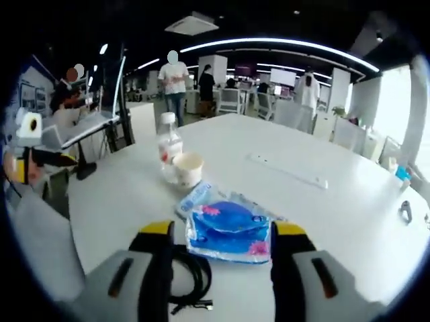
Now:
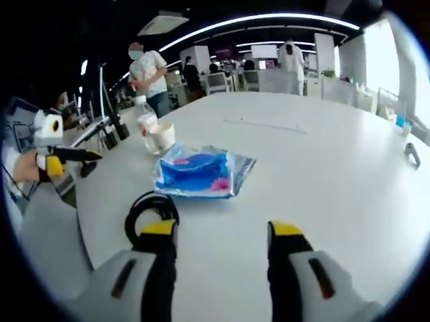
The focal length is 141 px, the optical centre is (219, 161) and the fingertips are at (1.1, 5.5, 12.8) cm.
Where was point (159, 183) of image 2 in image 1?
[192, 240]
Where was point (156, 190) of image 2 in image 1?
[190, 248]
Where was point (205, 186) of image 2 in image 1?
[242, 250]
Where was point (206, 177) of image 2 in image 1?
[243, 239]
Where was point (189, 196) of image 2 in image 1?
[228, 260]
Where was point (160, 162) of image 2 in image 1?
[193, 214]
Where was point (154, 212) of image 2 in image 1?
[183, 267]
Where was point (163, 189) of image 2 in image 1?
[198, 249]
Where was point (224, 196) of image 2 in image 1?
[261, 261]
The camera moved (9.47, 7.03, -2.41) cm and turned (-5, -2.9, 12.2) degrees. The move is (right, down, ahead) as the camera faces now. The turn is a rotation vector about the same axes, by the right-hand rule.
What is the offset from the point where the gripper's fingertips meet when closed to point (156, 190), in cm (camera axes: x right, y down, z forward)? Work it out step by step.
Match in image 1: (190, 248)
Lens distortion: too large to triangulate
Depth ~ 20.8 cm
Right of the camera ~ -10.2 cm
Down from the camera ~ 4.7 cm
From the fingertips = (right, down, depth) - fingertips = (-10.2, 4.7, 20.8) - (1.1, 5.5, 12.8) = (-11.3, -0.8, 8.0) cm
Between the fingers? no
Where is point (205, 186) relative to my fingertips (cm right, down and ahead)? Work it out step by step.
Match in image 1: (242, 250)
Lens distortion: too large to triangulate
Depth ~ 21.7 cm
Right of the camera ~ -2.3 cm
Down from the camera ~ 4.0 cm
From the fingertips = (right, down, depth) - fingertips = (-2.3, 4.0, 21.7) - (1.1, 5.5, 12.8) = (-3.4, -1.5, 8.9) cm
Between the fingers? no
